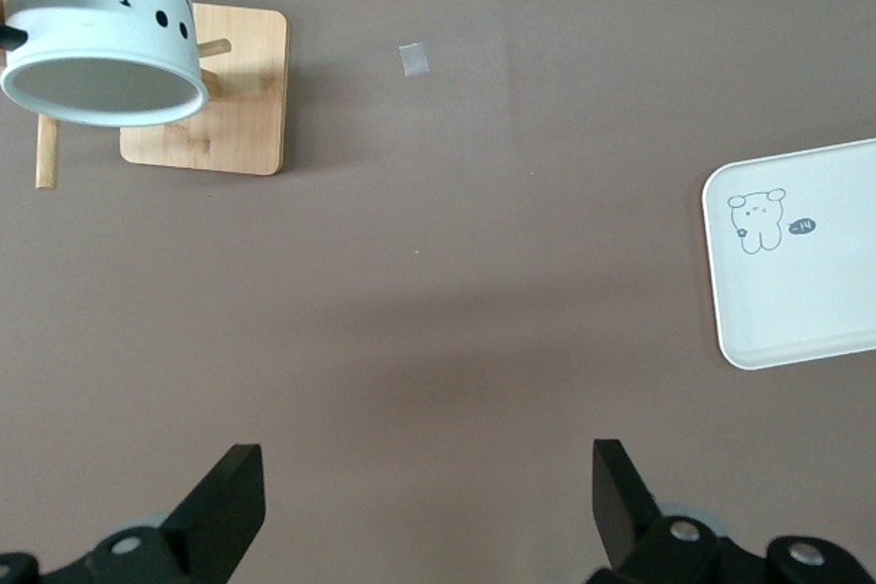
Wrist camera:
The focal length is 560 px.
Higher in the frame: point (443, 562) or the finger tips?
In the frame, the finger tips appear higher than point (443, 562).

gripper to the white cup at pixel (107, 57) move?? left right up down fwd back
The fingertips need to go 0.165 m to the left, 0.143 m up and 0.119 m forward.

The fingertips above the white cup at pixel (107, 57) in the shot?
No.

